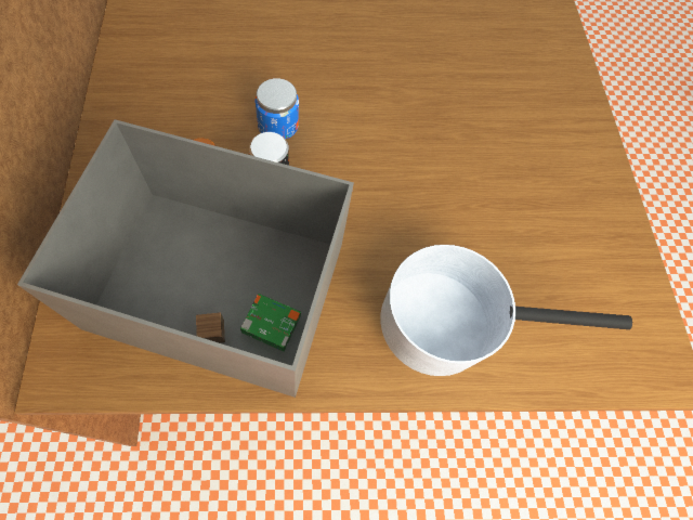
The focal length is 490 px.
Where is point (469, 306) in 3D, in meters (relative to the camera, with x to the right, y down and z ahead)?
(0.223, 0.085, 0.918)

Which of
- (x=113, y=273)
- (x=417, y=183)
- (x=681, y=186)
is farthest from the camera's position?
(x=681, y=186)

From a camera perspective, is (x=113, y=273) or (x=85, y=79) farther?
(x=85, y=79)

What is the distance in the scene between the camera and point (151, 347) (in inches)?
30.84

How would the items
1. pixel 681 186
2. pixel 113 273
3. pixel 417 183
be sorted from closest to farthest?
1. pixel 113 273
2. pixel 417 183
3. pixel 681 186

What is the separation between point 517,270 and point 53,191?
3.001 feet

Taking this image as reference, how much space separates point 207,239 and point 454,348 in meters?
0.499

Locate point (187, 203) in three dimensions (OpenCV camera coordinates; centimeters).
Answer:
(-31.5, -11.3, 94.5)

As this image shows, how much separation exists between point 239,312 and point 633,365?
703 mm

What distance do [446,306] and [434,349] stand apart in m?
0.086

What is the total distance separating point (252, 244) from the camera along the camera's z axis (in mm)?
929

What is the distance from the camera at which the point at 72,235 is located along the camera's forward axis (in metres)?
0.718

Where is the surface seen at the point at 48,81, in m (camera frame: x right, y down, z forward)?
(-0.576, -0.344, 0.895)

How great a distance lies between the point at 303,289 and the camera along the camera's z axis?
901 mm

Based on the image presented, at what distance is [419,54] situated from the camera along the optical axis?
1175mm

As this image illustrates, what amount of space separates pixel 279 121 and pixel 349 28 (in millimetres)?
383

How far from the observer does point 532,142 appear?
1.094 m

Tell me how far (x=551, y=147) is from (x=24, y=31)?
1.056m

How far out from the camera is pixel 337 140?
3.450ft

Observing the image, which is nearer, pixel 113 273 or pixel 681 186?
pixel 113 273

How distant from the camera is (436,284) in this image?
3.051ft

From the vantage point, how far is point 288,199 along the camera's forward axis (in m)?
0.834
